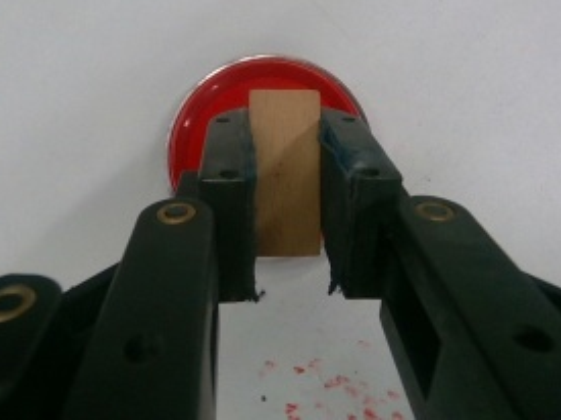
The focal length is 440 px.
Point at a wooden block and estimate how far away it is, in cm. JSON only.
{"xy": [284, 109], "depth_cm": 9.6}
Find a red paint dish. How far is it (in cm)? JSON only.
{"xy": [219, 96], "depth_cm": 17.4}
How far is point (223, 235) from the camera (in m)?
0.08
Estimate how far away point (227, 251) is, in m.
0.08
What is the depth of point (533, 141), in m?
0.17
